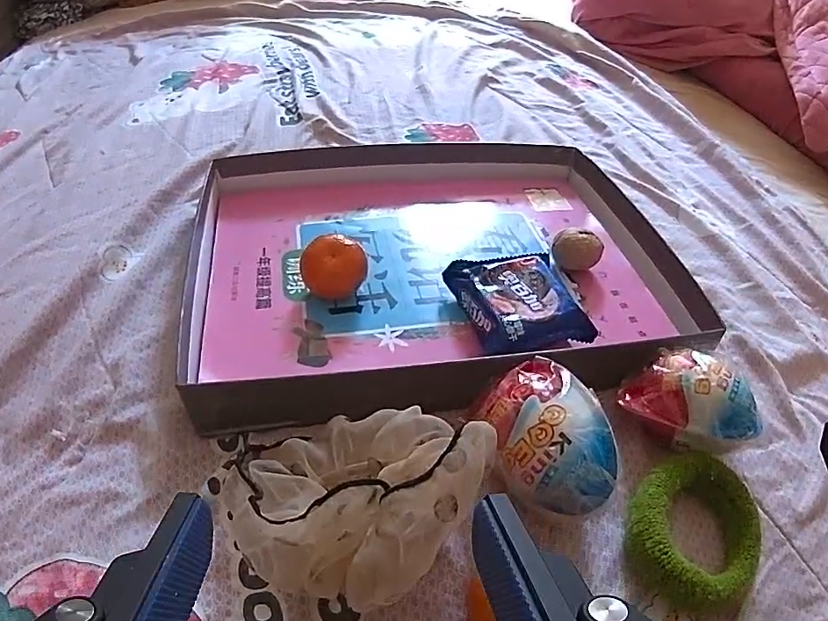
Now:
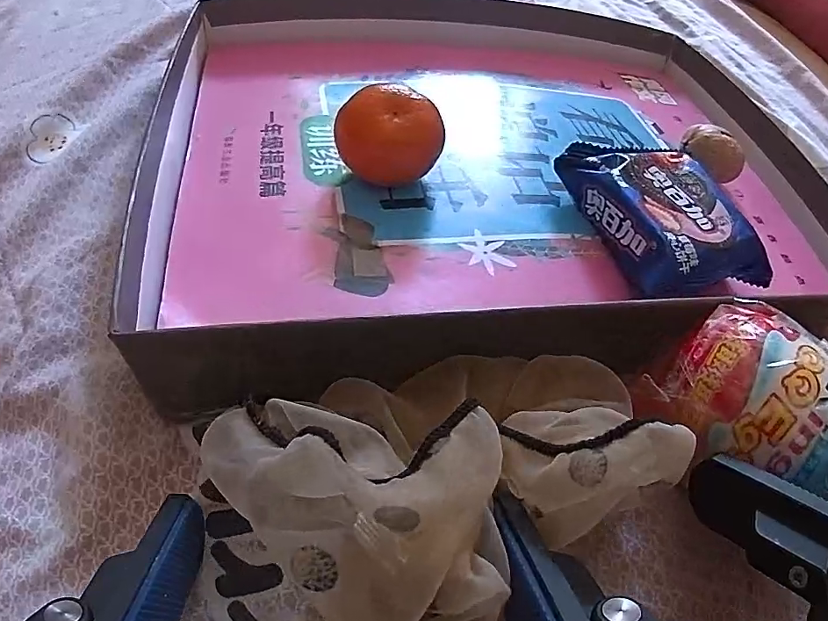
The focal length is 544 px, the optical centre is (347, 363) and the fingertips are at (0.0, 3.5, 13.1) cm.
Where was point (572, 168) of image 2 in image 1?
[453, 277]
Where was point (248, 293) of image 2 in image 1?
[249, 365]
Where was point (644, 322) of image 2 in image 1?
[481, 372]
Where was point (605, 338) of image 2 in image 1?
[454, 383]
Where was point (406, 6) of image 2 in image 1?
[363, 156]
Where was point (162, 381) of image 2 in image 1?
[200, 413]
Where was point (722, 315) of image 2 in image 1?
[512, 376]
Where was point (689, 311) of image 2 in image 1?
[504, 367]
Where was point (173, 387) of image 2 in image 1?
[206, 416]
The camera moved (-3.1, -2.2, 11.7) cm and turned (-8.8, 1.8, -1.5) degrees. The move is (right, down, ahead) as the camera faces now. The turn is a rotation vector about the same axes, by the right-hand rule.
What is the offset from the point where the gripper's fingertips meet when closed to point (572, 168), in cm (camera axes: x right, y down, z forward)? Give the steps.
Match in image 1: (453, 277)
Lens distortion: too large to triangulate
Depth by eye ≈ 18.0 cm
Right of the camera ≈ 8.3 cm
Down from the camera ≈ -7.3 cm
Offset = (right, down, depth) - fingertips = (8.3, -7.3, 18.0) - (0.0, 3.5, 13.1) = (8.3, -10.8, 4.9) cm
Between the fingers? no
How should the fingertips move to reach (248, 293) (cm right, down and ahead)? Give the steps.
Match in image 1: (249, 365)
Lens distortion: too large to triangulate
Depth by eye ≈ 15.8 cm
Right of the camera = (x - centre x) · depth / focal length = (248 - 347) · 15.8 / 544 = -2.9 cm
Down from the camera = (y - centre y) · depth / focal length = (293 - 363) · 15.8 / 544 = -2.0 cm
Offset = (right, down, depth) - fingertips = (-2.9, -2.0, 15.8) - (0.0, 3.5, 13.1) = (-2.9, -5.5, 2.7) cm
Between the fingers? no
